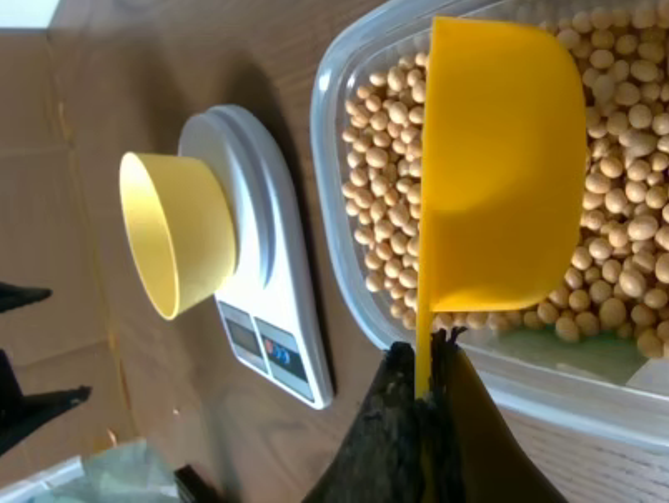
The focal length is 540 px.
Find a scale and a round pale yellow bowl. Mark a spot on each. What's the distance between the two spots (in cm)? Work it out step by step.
Scale: pixel (267, 305), depth ≈ 39.3 cm
Round pale yellow bowl: pixel (173, 204), depth ≈ 33.7 cm
Gap across the image ≈ 8.6 cm
Depth gap = 39.3 - 33.7 = 5.6 cm
Total distance = √(gap across the image² + depth gap²) = √(8.6² + 5.6²) = 10.3 cm
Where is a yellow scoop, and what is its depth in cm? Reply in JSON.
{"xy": [503, 120], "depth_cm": 9.9}
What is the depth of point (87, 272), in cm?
102.0
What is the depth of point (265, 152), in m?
0.36
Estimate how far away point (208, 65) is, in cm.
44.8
